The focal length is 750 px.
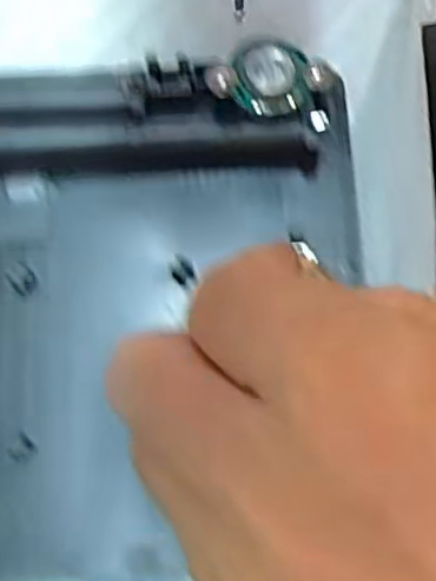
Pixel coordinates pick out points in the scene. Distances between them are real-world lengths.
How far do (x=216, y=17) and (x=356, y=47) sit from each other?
0.04 metres

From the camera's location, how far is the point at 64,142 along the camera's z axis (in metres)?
0.20

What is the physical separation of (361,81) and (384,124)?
0.047 ft

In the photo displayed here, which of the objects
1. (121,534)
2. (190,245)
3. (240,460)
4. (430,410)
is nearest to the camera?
(430,410)

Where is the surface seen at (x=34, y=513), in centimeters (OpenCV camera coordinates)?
(-4.4, 5.4, 18.4)

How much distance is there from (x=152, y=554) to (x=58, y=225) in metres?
0.09

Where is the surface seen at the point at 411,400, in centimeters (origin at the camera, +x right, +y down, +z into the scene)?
(2.7, 1.5, 10.5)

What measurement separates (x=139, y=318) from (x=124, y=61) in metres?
0.07

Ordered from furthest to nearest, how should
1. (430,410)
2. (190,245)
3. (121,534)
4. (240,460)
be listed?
(190,245) > (121,534) > (240,460) > (430,410)

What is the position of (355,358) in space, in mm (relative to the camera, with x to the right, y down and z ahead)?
(20, 10, 109)

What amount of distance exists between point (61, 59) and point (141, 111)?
0.113 feet

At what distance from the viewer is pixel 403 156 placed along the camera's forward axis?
0.697 feet

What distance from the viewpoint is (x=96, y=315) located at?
19.8 centimetres

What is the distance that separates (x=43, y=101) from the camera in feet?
0.67

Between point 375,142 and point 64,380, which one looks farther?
point 375,142

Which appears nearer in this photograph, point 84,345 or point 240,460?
point 240,460

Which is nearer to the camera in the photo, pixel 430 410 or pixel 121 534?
pixel 430 410

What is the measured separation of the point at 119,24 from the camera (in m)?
0.22

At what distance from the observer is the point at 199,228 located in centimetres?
20.4

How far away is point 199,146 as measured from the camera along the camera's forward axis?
0.673ft

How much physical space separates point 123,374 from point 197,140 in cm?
7.4

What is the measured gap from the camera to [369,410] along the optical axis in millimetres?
105

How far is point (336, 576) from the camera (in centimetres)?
11.4
